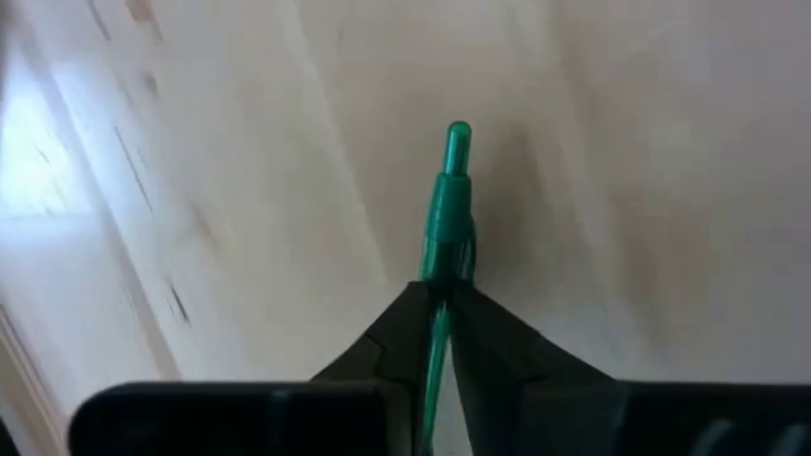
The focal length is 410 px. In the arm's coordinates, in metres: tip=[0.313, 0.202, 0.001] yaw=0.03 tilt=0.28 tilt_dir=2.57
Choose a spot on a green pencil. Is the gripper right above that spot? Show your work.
Green pencil: pixel (445, 217)
Where the gripper would land: (452, 287)
Error right in the picture ~ 0.000 m
Error up in the picture ~ 0.024 m
Picture right, in the arm's axes = (cos(yaw), sin(yaw)) = (cos(0.03), sin(0.03)) = (1.000, 0.030)
Picture up, in the arm's axes = (-sin(yaw), cos(yaw)) = (-0.030, 1.000)
Move = error right * picture right + error up * picture up = 0.000 * (1.000, 0.030) + 0.024 * (-0.030, 1.000) = (-0.001, 0.024) m
Goal = tip + move = (0.313, 0.202) + (-0.001, 0.024) = (0.312, 0.226) m
Distance to move = sqrt((-0.001)**2 + 0.024**2) = 0.024 m
Lined up (within 0.02 m)? 0.024 >= 0.02, so no
